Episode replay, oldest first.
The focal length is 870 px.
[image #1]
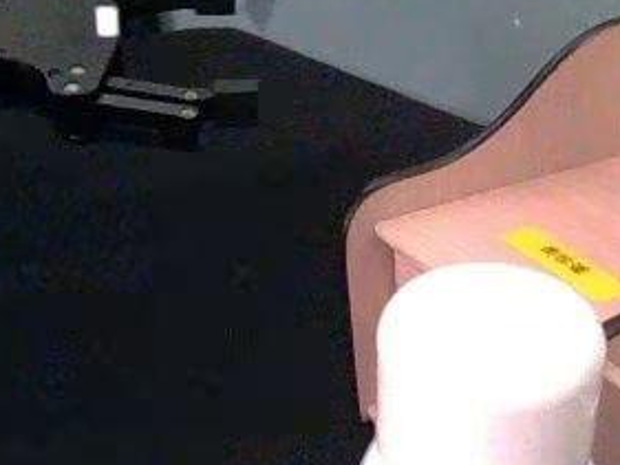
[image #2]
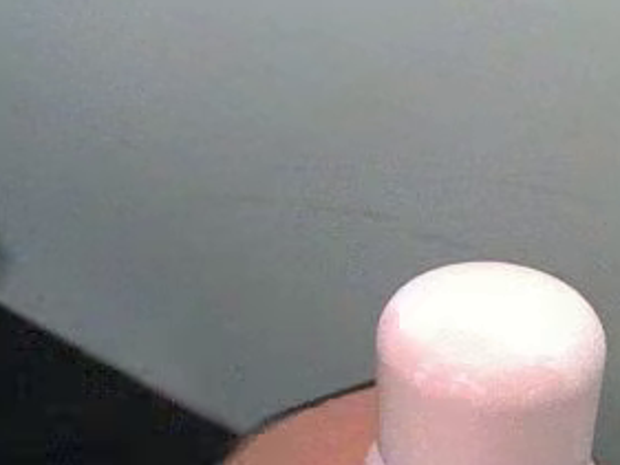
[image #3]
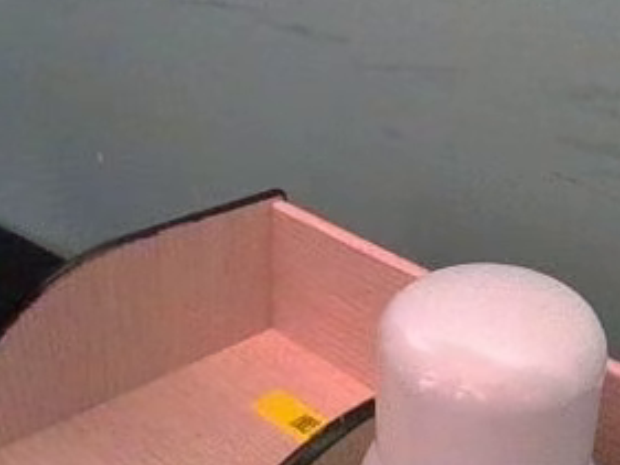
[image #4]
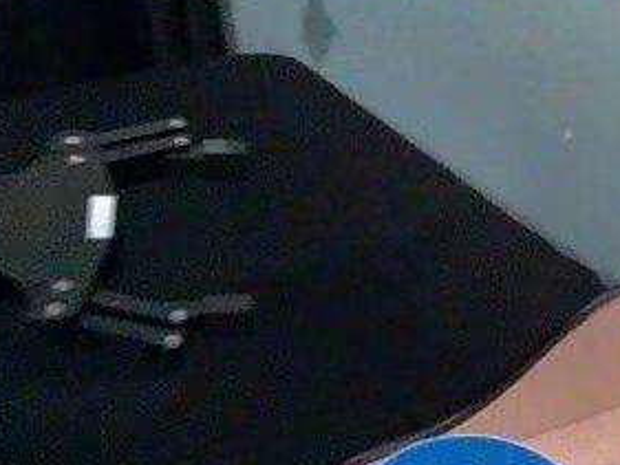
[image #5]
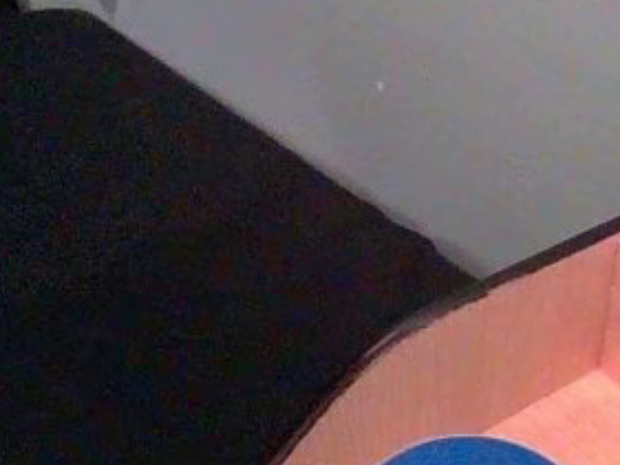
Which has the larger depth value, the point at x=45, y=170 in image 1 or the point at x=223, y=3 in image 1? I think the point at x=45, y=170 in image 1.
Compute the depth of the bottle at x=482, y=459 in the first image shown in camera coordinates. The camera is 12 centimeters from the bottle at x=482, y=459 in the first image shown.
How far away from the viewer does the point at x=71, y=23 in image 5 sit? It's about 73 centimeters away.
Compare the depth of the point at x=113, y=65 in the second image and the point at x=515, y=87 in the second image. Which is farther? The point at x=113, y=65 in the second image, by depth.
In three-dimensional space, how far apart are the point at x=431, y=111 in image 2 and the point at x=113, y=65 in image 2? Around 29 centimeters, point to point.
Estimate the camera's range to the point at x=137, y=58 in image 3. 47 centimeters or so.
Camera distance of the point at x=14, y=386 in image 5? About 41 centimeters from the camera.
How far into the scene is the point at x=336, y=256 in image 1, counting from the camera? 46 centimeters, roughly.
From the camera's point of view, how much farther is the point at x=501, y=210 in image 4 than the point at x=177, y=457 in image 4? That's about 17 centimeters.
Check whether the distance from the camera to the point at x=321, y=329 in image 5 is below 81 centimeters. yes
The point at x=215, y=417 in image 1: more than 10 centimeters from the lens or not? yes
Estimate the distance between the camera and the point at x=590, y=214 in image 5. The depth is 35 centimeters.
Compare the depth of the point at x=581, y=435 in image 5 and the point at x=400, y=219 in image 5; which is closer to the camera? The point at x=581, y=435 in image 5, I think.
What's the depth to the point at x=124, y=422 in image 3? 29 centimeters or so.
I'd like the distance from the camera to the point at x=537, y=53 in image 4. Looks like 51 centimeters.
